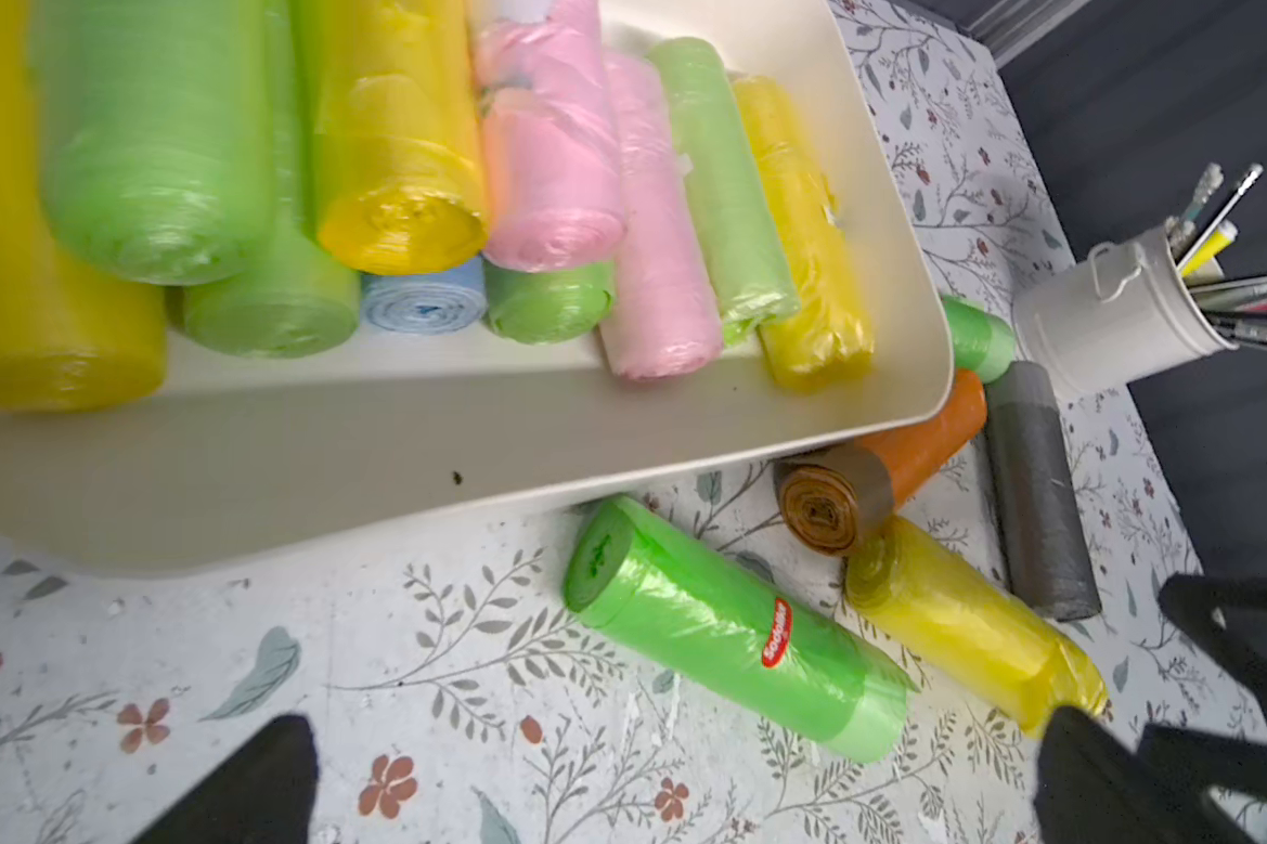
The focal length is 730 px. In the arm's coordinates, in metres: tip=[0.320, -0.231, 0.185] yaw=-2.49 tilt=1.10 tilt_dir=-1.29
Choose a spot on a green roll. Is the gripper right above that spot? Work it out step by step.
Green roll: at (654, 591)
Spot straight below the gripper: (340, 766)
Offset right in the image ≈ 0.083 m
Offset up in the image ≈ 0.049 m
Image right, in the arm's axes = (cos(yaw), sin(yaw)) = (cos(-2.49), sin(-2.49)) = (-0.795, -0.606)
Image up, in the arm's axes = (-sin(yaw), cos(yaw)) = (0.606, -0.795)
Move = offset right × image right + offset up × image up = 0.083 × (-0.795, -0.606) + 0.049 × (0.606, -0.795) = (-0.036, -0.089) m
New position = tip + move = (0.320, -0.231) + (-0.036, -0.089) = (0.284, -0.320) m
Distance to move = √((-0.036)² + (-0.089)²) = 0.096 m
Lined up (within 0.02 m)? 0.096 ≥ 0.02, so no
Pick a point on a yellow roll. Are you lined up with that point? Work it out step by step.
Yellow roll: at (914, 586)
Spot straight below the gripper: (340, 766)
Offset right in the image ≈ 0.225 m
Offset up in the image ≈ 0.067 m
Image right, in the arm's axes = (cos(yaw), sin(yaw)) = (cos(-2.49), sin(-2.49)) = (-0.795, -0.606)
Image up, in the arm's axes = (-sin(yaw), cos(yaw)) = (0.606, -0.795)
Move = offset right × image right + offset up × image up = 0.225 × (-0.795, -0.606) + 0.067 × (0.606, -0.795) = (-0.138, -0.190) m
New position = tip + move = (0.320, -0.231) + (-0.138, -0.190) = (0.182, -0.421) m
Distance to move = √((-0.138)² + (-0.190)²) = 0.235 m
Lined up (within 0.02 m)? 0.235 ≥ 0.02, so no
